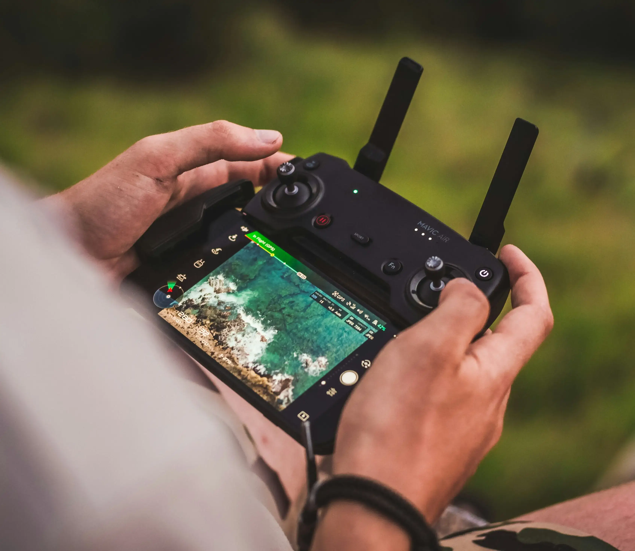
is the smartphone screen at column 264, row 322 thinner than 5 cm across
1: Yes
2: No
2
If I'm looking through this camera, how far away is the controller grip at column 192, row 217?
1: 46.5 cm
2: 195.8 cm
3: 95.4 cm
1
